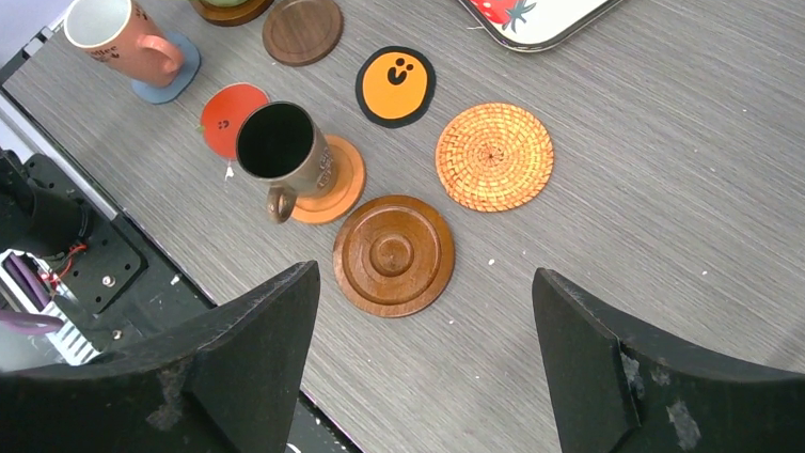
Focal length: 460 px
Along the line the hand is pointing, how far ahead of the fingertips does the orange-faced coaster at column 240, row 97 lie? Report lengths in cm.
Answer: 32.9 centimeters.
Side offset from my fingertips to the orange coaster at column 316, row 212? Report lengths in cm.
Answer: 10.5 centimeters to the left.
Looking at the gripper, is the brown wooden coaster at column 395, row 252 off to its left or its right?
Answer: Left.
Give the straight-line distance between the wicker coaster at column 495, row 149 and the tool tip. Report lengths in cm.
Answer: 29.4 centimeters.
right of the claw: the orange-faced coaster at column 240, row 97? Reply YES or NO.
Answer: NO.
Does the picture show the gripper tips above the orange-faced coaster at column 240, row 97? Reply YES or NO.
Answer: NO.
